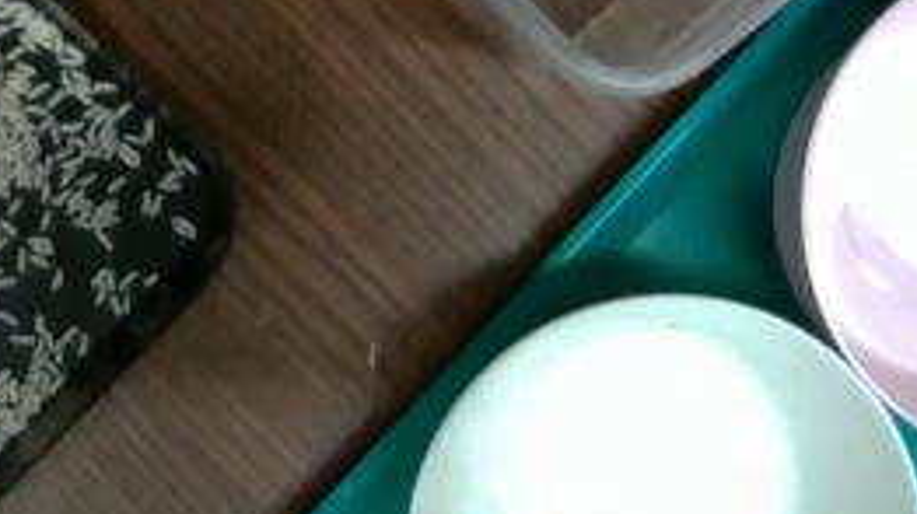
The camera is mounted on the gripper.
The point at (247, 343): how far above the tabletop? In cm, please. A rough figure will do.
0 cm.

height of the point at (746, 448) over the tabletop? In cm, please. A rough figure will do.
2 cm.

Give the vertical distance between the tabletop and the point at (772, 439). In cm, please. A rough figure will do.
2 cm.

